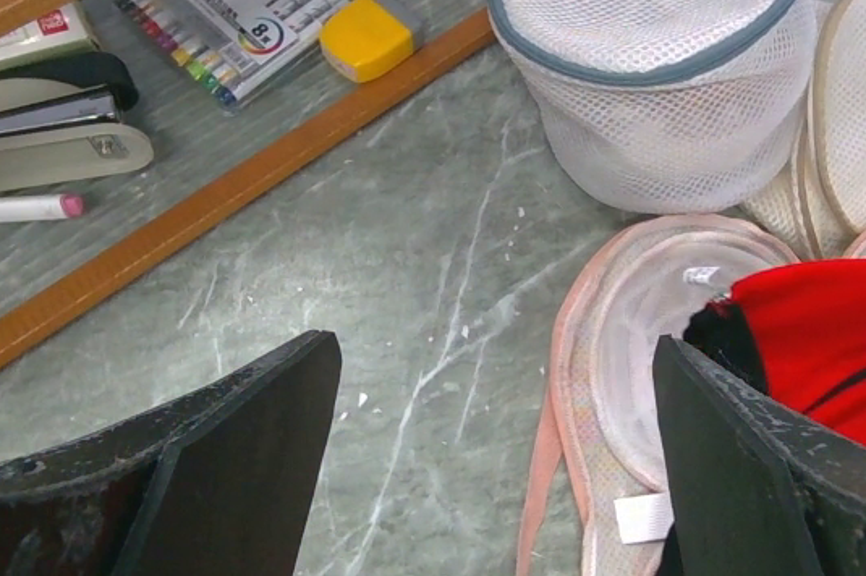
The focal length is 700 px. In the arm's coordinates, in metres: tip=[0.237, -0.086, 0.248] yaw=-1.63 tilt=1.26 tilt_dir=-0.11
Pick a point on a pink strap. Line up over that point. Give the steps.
Pink strap: at (547, 455)
Spot straight below the gripper: (439, 460)
Gap right in the image: about 0.059 m
Gap up in the image: about 0.004 m
Image right, in the arm's axes = (cos(yaw), sin(yaw)) = (cos(-1.63), sin(-1.63)) = (-0.059, -0.998)
Image up, in the arm's axes = (-sin(yaw), cos(yaw)) = (0.998, -0.059)
Move = gap right * image right + gap up * image up = 0.059 * (-0.059, -0.998) + 0.004 * (0.998, -0.059) = (0.001, -0.059) m
Goal = tip + move = (0.237, -0.086) + (0.001, -0.059) = (0.238, -0.145) m
Length of the move = sqrt(0.001^2 + (-0.059)^2) = 0.059 m
Lined up already (within 0.02 m)? 0.059 >= 0.02, so no
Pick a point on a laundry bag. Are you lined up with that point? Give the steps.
Laundry bag: at (653, 15)
Spot straight below the gripper: (439, 460)
Gap right in the image: about 0.092 m
Gap up in the image: about 0.210 m
Image right, in the arm's axes = (cos(yaw), sin(yaw)) = (cos(-1.63), sin(-1.63)) = (-0.059, -0.998)
Image up, in the arm's axes = (-sin(yaw), cos(yaw)) = (0.998, -0.059)
Move = gap right * image right + gap up * image up = 0.092 * (-0.059, -0.998) + 0.210 * (0.998, -0.059) = (0.204, -0.104) m
Goal = tip + move = (0.237, -0.086) + (0.204, -0.104) = (0.441, -0.190) m
Length of the move = sqrt(0.204^2 + (-0.104)^2) = 0.229 m
Lined up (within 0.02 m)? 0.229 >= 0.02, so no
